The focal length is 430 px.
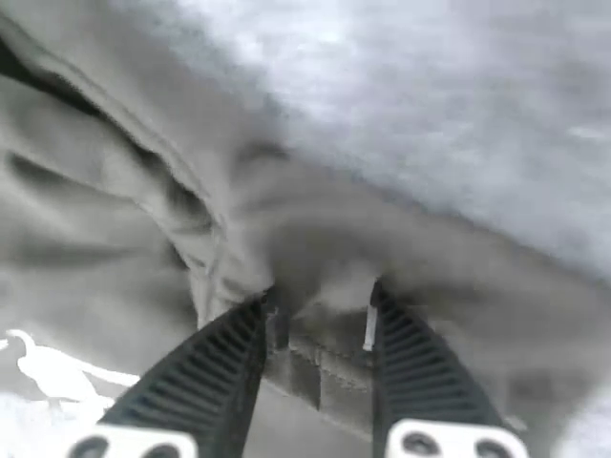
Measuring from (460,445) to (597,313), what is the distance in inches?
3.33

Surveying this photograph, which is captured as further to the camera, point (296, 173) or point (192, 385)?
point (296, 173)

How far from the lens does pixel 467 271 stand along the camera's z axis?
5.03 inches

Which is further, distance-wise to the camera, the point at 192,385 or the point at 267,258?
the point at 267,258

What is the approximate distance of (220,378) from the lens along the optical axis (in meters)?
0.093

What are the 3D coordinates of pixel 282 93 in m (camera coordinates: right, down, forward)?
(-0.005, -0.036, 0.118)

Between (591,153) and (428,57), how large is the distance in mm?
55

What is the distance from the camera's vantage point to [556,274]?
0.129 m

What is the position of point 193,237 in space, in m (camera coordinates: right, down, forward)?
(-0.033, 0.004, 0.132)

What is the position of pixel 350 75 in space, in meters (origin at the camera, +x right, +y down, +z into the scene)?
(0.013, -0.040, 0.116)

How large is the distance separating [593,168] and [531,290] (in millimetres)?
39

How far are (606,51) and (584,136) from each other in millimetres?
23

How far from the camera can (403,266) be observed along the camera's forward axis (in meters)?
0.130

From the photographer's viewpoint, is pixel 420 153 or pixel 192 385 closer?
pixel 192 385

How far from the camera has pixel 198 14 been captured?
110 millimetres

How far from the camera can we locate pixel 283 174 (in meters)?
0.119

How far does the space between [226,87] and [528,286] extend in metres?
0.103

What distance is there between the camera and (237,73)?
115 millimetres

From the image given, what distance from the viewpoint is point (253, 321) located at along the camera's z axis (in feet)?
0.372

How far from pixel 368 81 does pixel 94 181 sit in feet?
0.264

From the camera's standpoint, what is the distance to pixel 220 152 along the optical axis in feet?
0.386
